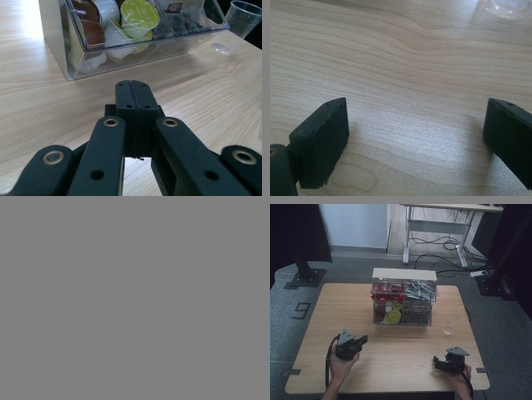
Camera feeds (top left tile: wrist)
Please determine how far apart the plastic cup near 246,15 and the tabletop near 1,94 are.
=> Close to 0.430 m.
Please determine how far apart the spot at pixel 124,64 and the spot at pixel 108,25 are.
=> Close to 0.077 m.
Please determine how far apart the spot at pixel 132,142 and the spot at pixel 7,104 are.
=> Close to 0.191 m.
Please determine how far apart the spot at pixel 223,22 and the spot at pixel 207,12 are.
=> Close to 0.036 m.
